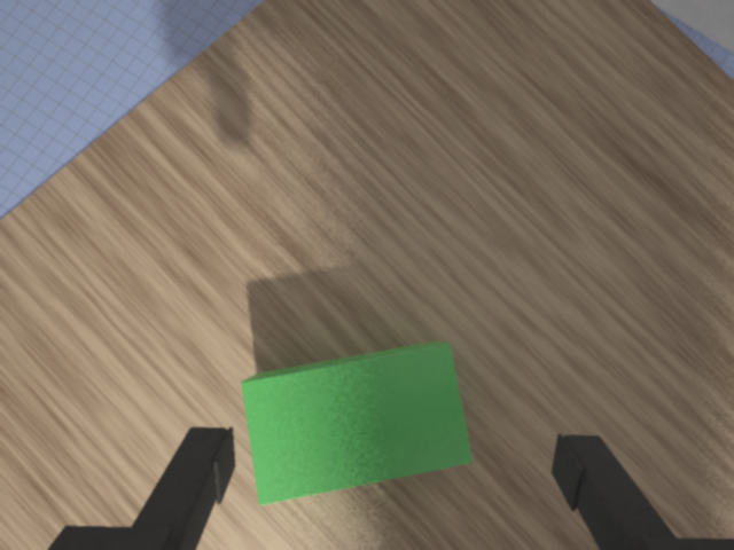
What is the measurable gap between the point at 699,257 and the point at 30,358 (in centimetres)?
34.3

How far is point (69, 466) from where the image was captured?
222 millimetres

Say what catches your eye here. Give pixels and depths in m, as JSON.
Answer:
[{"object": "block", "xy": [354, 421], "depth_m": 0.196}]

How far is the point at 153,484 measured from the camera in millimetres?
223

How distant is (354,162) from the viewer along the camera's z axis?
246 millimetres

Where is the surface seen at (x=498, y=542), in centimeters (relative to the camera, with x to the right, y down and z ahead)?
(6.4, 13.0, 22.8)

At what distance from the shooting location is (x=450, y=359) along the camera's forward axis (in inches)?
7.93

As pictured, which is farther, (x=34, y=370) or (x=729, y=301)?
(x=729, y=301)

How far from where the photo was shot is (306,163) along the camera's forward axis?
0.245 metres

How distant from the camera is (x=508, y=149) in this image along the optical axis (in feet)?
0.824

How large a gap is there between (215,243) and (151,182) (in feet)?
0.148

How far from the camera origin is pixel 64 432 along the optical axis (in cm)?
22.3

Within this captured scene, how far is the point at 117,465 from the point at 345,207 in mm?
166

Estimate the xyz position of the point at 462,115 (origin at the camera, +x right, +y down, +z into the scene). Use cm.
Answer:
(5.1, -8.6, 25.2)

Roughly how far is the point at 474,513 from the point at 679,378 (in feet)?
0.414

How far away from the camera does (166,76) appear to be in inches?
9.75

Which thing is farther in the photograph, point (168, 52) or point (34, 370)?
point (168, 52)

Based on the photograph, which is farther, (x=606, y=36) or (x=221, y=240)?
(x=606, y=36)
